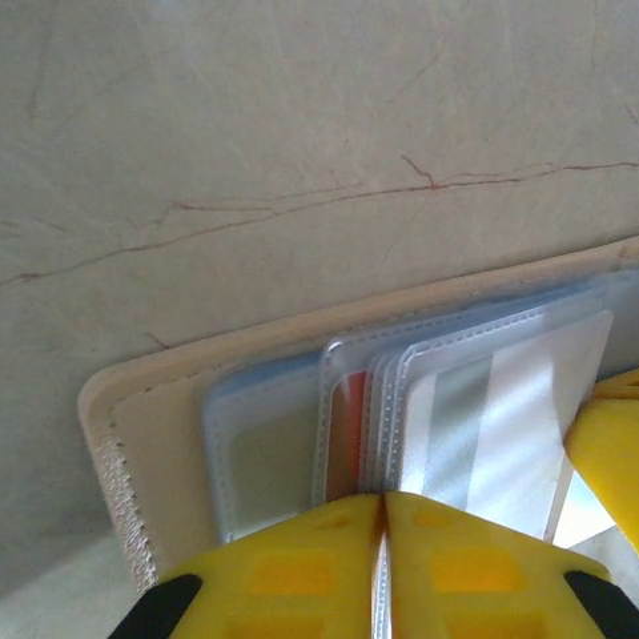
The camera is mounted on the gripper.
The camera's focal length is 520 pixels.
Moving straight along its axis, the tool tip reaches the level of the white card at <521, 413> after 0.018 m.
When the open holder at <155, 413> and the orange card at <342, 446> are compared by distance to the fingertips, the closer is the orange card.
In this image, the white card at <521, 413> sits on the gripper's right.
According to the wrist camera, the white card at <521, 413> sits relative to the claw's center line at 0.010 m up.
